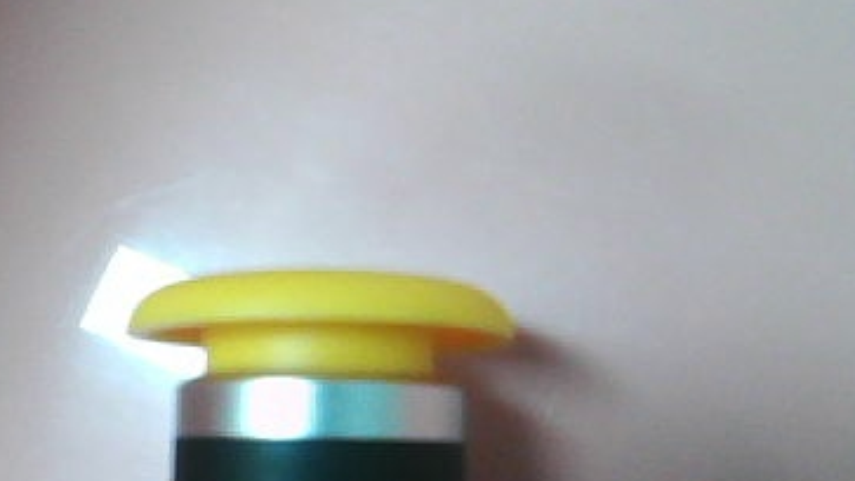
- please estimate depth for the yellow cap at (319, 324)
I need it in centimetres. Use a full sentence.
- The yellow cap at (319, 324) appears at a camera distance of 10 centimetres.
